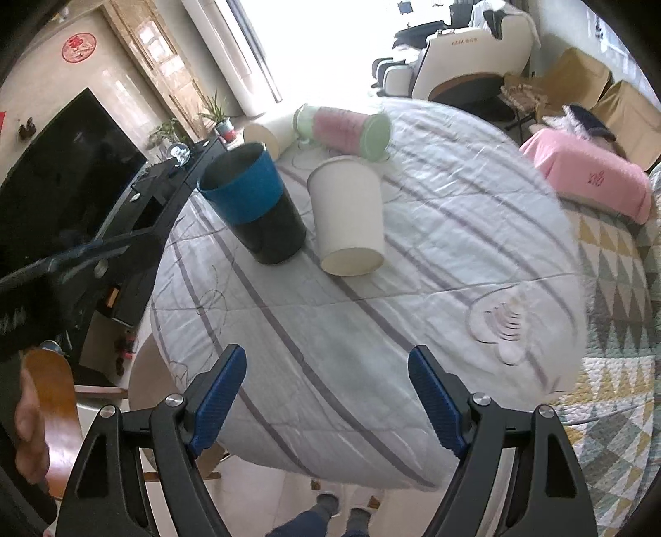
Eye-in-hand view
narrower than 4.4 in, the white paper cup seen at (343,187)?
Yes.
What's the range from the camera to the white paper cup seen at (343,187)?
About 200 mm.
